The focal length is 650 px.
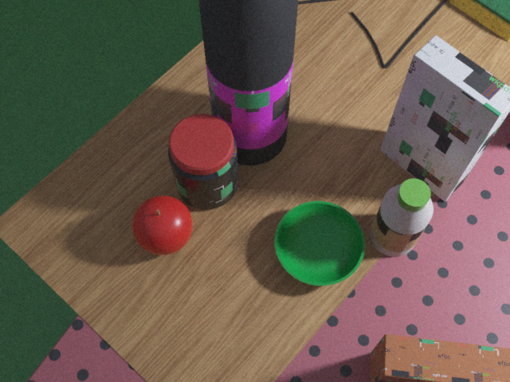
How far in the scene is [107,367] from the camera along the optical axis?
0.673 meters

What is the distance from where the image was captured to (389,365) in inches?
23.25

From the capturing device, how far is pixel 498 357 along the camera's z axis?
59.3 centimetres

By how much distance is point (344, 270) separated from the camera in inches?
27.71

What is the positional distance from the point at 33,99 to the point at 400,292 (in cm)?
125.8

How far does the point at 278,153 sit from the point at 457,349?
0.305 meters

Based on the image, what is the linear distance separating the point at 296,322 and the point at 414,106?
25.6 centimetres

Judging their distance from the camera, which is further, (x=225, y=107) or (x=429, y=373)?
(x=225, y=107)

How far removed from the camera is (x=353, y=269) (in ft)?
2.271

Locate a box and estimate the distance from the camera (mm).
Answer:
[445, 117], 643 mm

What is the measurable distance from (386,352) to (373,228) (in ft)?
0.522

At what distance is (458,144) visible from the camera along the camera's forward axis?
2.154 ft

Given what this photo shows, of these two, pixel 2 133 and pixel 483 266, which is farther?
pixel 2 133

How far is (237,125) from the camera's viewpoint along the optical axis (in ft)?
2.273

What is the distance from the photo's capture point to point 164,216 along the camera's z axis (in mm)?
680

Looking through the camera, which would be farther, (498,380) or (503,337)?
(503,337)

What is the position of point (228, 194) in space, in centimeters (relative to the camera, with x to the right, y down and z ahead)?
(-3.0, 0.4, 73.0)

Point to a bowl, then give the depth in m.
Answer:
(319, 243), 0.726 m

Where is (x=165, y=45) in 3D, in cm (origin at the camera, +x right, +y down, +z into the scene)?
(-23.9, -38.9, 174.9)
